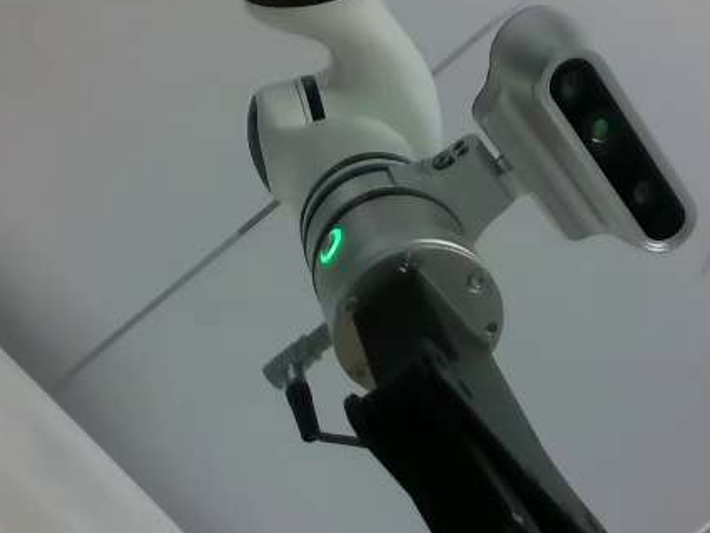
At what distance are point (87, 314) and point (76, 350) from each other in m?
0.027

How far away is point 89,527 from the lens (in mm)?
619

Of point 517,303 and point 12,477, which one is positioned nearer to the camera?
point 12,477

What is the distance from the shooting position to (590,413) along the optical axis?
2.550 feet

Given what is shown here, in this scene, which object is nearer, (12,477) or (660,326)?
(12,477)

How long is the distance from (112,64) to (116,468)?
283mm

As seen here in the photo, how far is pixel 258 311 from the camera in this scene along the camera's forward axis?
0.743 metres

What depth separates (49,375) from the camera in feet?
2.423

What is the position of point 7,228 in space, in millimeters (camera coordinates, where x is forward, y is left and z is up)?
(722, 242, 26)

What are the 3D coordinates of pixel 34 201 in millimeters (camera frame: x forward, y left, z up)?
(720, 223, 45)

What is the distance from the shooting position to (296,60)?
71.5 cm

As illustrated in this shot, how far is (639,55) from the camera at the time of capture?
73.6 centimetres

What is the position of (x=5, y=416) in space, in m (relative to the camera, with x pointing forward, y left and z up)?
(0.632, 0.214, -0.093)

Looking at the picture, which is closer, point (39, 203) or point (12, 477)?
point (12, 477)

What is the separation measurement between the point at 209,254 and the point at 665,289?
1.130 feet

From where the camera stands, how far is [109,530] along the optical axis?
2.103 feet

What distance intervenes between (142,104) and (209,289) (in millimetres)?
138

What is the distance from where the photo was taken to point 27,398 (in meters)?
0.682

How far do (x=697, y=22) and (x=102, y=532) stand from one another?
0.539 m

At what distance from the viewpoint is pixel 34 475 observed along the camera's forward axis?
60.8cm
